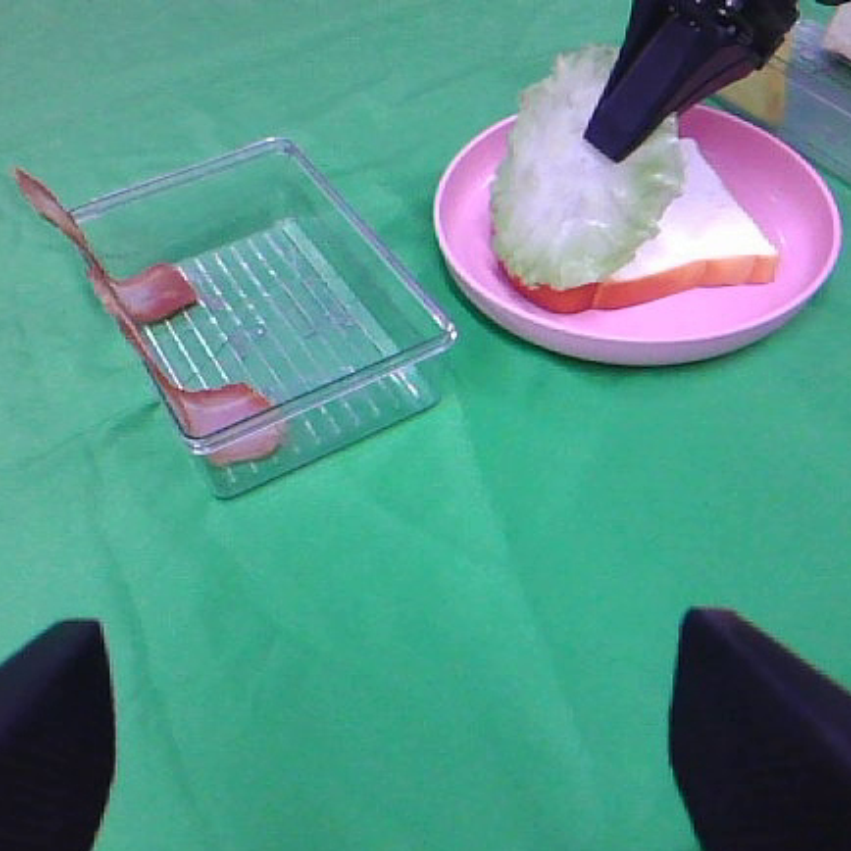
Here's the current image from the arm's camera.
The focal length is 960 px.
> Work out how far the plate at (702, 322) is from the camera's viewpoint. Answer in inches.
19.6 in
